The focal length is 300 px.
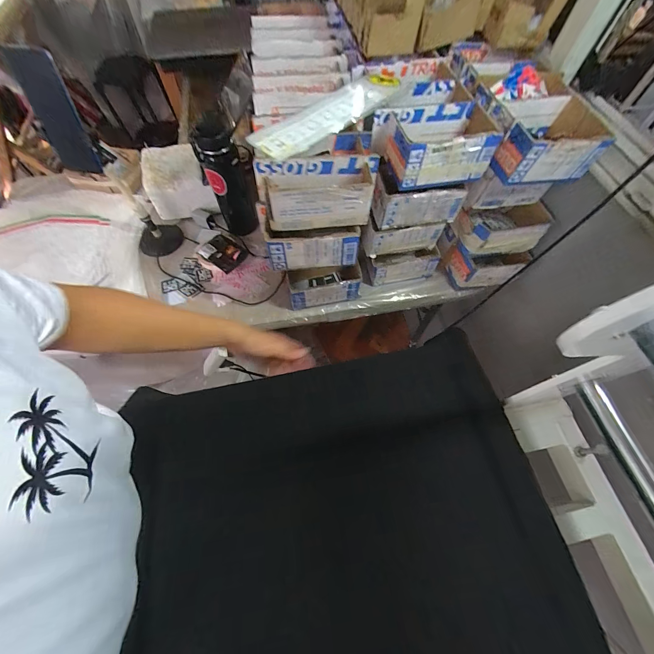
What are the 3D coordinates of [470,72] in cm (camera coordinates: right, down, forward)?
(26.7, -47.5, 55.2)

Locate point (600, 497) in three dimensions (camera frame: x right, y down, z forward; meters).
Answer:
(0.470, 0.292, 0.508)

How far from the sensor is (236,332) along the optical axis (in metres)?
0.471

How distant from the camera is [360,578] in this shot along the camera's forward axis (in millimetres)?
399

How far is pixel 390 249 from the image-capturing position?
25.09 inches

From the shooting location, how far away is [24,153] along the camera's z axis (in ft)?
5.482

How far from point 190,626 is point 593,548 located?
0.602 meters

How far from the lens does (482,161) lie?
484 mm

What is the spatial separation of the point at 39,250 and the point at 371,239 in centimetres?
85.0

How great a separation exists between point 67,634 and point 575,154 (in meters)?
0.805

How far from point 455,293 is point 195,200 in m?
0.686

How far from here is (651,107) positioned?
1.883 feet

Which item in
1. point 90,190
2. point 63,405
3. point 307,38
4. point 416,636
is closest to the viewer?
point 63,405

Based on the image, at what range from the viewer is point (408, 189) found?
51.0 cm

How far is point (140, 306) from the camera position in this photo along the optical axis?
40.4 centimetres

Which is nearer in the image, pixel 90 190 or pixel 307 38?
pixel 307 38

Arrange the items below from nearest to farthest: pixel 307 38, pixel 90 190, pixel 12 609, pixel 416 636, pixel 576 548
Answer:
pixel 12 609
pixel 416 636
pixel 576 548
pixel 307 38
pixel 90 190

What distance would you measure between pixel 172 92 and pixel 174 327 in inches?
87.50

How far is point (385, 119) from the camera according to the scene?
490mm

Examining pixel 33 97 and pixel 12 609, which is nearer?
pixel 12 609

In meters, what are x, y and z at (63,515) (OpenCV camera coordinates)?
(-0.194, 0.139, 0.218)

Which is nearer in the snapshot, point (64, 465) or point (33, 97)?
point (64, 465)

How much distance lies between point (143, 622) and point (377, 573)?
288mm
